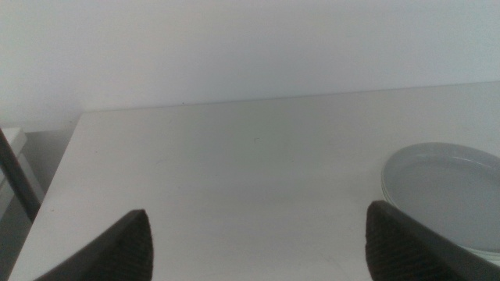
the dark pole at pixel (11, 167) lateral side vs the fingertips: left
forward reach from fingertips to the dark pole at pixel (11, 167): 27.0 centimetres
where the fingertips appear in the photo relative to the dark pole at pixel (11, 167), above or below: below
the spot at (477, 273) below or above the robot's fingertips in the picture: below
